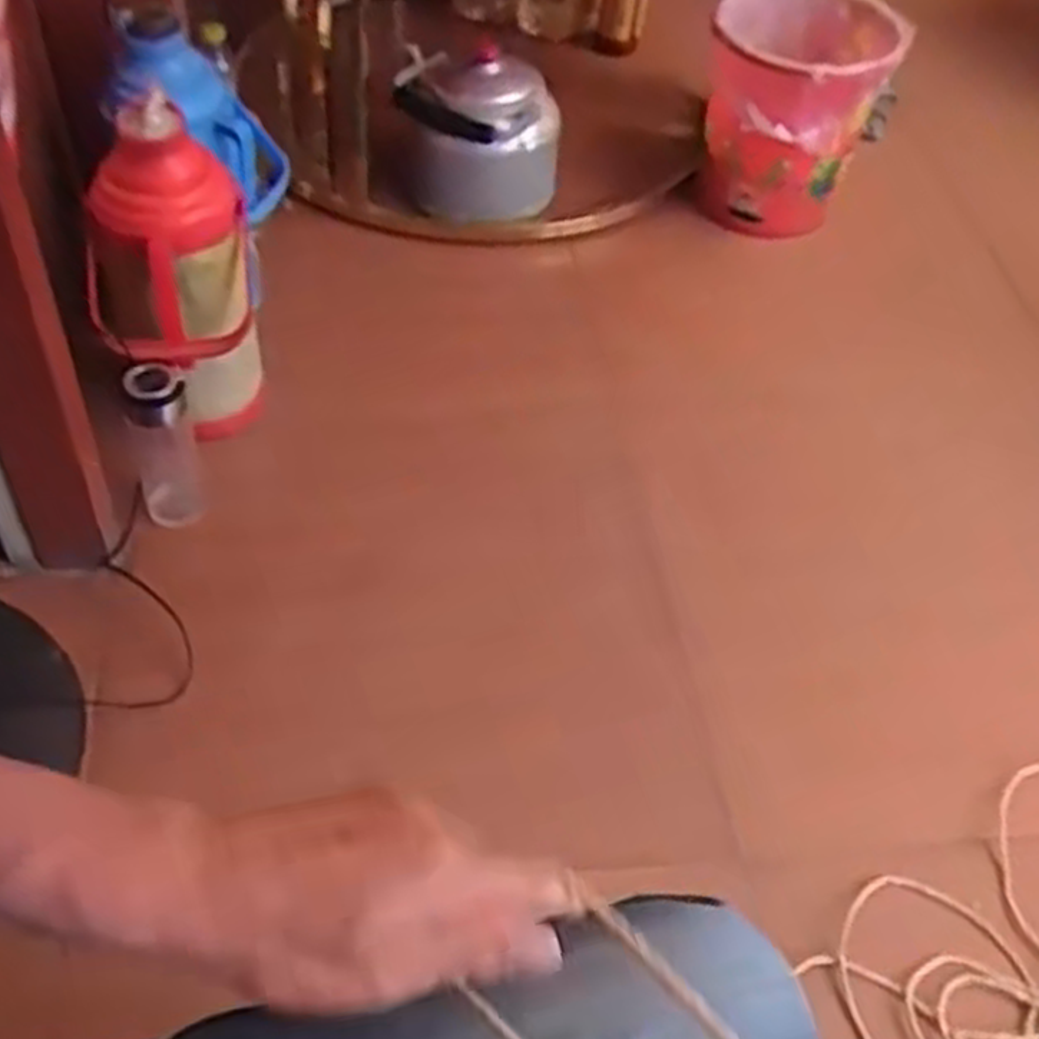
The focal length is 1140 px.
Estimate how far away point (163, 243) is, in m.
1.137
